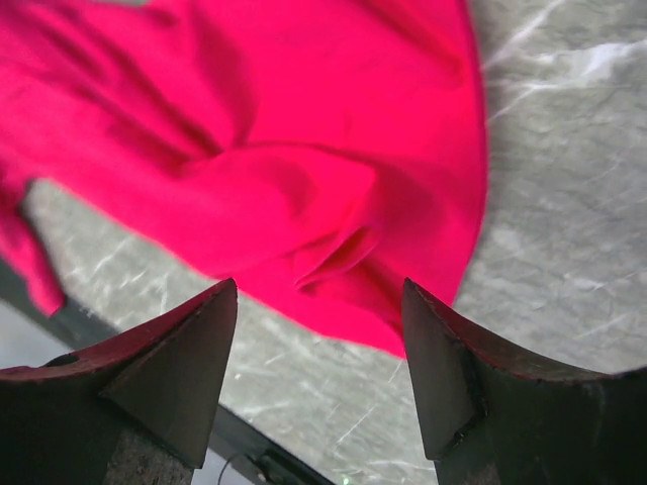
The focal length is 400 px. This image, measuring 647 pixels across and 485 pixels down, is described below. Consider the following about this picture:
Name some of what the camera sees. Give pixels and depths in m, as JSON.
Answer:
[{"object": "red cloth", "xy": [303, 151], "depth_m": 0.206}]

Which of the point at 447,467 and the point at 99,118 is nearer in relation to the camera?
the point at 447,467

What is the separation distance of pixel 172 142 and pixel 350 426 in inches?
10.91

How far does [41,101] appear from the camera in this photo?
241 mm

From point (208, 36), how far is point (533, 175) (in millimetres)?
164

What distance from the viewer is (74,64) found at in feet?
0.724

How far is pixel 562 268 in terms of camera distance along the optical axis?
0.643 feet

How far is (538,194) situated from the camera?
0.597 ft

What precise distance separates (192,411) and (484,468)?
7.3 centimetres

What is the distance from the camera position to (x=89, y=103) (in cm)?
23.0

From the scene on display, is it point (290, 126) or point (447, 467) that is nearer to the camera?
point (447, 467)

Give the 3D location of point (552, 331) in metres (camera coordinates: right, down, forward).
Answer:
(0.122, 0.051, 0.218)

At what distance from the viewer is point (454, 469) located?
8.5cm

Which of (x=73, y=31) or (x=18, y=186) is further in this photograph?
(x=18, y=186)

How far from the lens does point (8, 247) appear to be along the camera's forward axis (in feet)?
1.324

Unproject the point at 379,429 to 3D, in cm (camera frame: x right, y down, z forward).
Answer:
(4.1, 16.1, 33.7)

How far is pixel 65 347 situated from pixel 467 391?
600 millimetres

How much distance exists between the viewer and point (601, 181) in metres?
0.169
